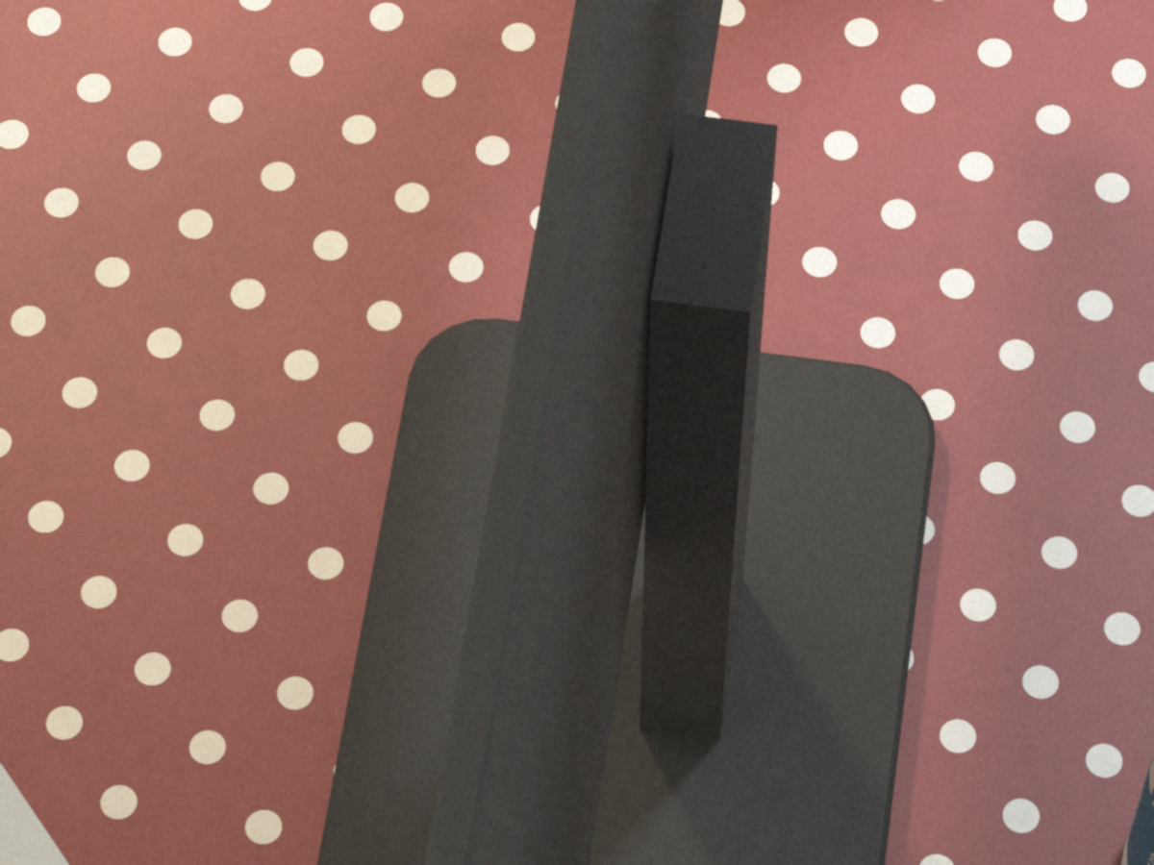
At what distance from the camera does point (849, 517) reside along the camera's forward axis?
129.8cm

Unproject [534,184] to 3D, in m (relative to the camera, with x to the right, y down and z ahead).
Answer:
(-0.014, -0.082, 1.366)

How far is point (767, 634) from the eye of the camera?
4.197ft

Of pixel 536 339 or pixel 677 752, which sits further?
pixel 677 752

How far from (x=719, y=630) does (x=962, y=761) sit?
0.390 ft

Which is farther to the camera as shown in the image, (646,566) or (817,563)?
(817,563)

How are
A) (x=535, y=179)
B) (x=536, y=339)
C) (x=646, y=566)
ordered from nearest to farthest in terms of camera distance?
1. (x=536, y=339)
2. (x=646, y=566)
3. (x=535, y=179)

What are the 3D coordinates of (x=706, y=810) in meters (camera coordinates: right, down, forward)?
(0.039, 0.115, 1.252)

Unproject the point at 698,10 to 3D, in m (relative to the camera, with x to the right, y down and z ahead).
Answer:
(0.033, -0.113, 1.102)

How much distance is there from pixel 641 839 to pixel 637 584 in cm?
8.5

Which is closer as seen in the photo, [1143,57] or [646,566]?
[646,566]

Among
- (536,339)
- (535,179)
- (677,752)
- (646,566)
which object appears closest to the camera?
(536,339)

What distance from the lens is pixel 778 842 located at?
4.092 feet

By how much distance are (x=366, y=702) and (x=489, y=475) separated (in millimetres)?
86

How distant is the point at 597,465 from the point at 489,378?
398 mm

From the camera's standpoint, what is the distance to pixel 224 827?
126.1 cm

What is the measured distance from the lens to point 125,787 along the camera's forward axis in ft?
4.157

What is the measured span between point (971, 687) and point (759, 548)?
3.12 inches

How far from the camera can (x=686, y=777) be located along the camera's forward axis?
1257 mm

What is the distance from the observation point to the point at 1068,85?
1383 mm

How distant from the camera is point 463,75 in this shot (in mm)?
1386

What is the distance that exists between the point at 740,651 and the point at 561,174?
510mm

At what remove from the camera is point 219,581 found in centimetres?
129.9
